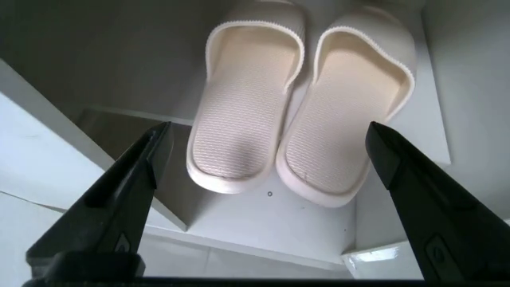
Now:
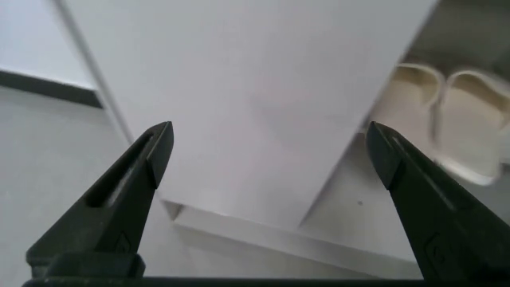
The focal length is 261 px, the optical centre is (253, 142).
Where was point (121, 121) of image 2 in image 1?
out of view
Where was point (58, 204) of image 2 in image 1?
out of view
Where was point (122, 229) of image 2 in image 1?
on the gripper
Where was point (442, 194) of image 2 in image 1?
on the gripper
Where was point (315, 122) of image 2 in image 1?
out of view
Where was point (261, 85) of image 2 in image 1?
out of view
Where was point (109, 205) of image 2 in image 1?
on the gripper
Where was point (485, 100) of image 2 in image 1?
[379, 65]
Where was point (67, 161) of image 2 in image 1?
out of view
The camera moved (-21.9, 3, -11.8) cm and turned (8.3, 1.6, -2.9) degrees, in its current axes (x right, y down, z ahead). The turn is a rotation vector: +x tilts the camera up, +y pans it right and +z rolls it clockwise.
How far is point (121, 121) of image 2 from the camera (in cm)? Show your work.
Match in image 1: out of view, so can't triangulate
Depth by eye ≈ 32.9 cm
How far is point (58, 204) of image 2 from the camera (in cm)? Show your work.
Match in image 1: out of view, so can't triangulate
Depth by eye ≈ 64.5 cm
